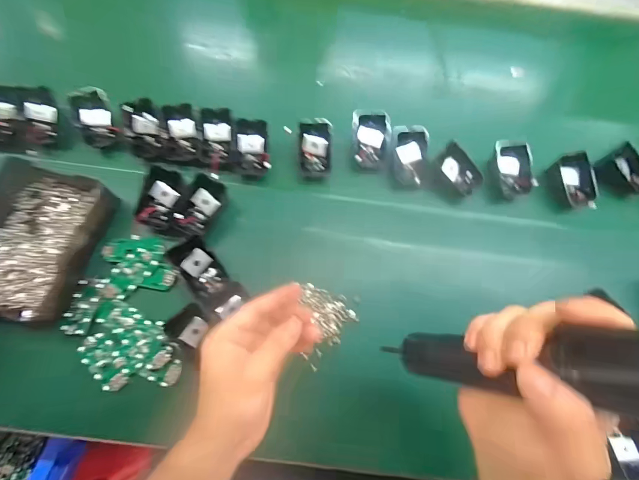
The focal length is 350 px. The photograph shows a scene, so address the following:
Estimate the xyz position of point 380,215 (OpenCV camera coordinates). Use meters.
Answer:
(0.083, -0.033, 0.474)

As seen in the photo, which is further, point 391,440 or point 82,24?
point 82,24

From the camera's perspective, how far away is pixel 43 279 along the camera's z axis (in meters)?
0.367

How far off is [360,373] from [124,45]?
96.3cm

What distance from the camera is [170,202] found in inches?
16.29

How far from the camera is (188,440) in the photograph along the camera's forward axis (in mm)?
256

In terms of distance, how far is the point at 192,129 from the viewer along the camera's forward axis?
44.7 centimetres

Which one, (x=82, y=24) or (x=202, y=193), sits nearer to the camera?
(x=202, y=193)

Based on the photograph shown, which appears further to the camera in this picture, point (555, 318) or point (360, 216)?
point (360, 216)

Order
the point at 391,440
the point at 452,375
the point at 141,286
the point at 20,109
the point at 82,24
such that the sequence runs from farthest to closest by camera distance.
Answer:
the point at 82,24 > the point at 20,109 > the point at 141,286 > the point at 391,440 > the point at 452,375

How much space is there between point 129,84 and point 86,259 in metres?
0.695

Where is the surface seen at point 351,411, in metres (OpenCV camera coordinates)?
(0.034, 0.182, 0.370)

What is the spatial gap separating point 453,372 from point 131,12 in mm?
1054

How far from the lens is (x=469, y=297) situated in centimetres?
41.4

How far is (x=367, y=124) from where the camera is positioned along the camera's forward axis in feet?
1.479

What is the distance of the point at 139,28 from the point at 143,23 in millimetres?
17

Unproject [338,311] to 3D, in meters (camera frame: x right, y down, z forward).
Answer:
(0.022, 0.083, 0.401)

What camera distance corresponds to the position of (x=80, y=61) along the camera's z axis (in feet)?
2.755

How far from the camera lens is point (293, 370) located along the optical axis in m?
0.379

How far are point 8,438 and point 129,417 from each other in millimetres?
243

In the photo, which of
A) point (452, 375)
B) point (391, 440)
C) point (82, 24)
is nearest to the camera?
point (452, 375)

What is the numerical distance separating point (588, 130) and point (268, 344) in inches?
40.55

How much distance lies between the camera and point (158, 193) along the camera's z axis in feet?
1.346
